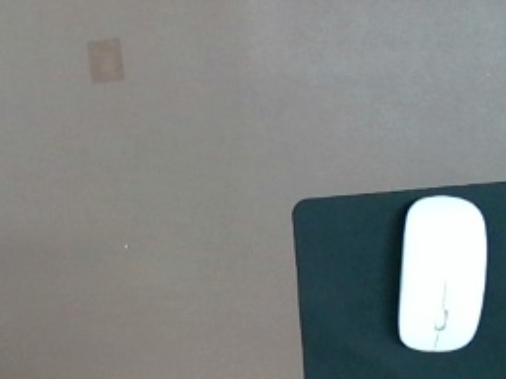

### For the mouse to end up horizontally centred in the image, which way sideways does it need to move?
Left.

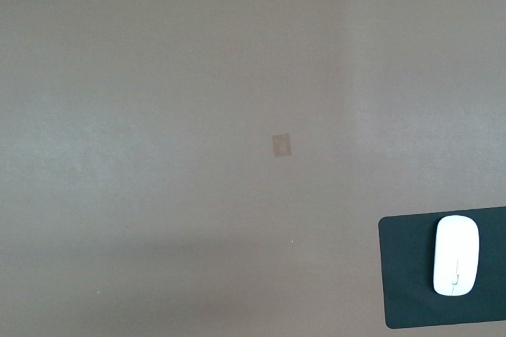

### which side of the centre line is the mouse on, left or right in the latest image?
Right.

